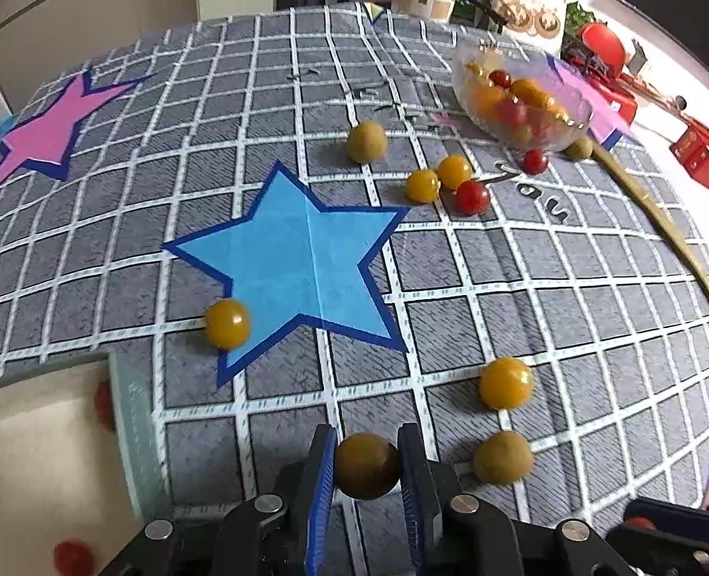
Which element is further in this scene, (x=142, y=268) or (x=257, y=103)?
(x=257, y=103)

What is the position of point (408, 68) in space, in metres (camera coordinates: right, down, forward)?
(0.050, -0.220, 0.311)

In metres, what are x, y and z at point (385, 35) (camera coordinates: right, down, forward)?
(0.032, -0.304, 0.355)

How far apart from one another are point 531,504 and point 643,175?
35.8 cm

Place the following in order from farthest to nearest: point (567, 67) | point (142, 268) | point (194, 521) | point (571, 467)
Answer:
point (567, 67) → point (142, 268) → point (571, 467) → point (194, 521)

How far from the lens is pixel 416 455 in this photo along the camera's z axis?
0.10 meters

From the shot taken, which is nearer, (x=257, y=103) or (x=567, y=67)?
(x=257, y=103)

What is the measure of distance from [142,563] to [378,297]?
0.492ft

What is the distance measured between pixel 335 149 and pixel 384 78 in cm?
11.7

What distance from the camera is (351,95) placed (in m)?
0.27

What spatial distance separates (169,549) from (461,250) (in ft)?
0.62

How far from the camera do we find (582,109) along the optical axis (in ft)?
0.81

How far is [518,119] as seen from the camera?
23.0 centimetres

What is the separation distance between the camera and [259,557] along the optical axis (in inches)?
2.20

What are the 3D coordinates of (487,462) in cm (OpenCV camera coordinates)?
(5.4, 6.9, 12.7)

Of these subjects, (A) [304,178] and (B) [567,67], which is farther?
(B) [567,67]

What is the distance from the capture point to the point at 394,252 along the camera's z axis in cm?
19.3

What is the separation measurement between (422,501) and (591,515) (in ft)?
0.43

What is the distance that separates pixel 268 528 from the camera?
0.07 metres

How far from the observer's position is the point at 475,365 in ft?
0.54

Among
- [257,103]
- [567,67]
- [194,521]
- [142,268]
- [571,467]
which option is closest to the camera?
[194,521]

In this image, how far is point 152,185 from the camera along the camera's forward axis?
205 millimetres

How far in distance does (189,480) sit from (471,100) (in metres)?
0.30
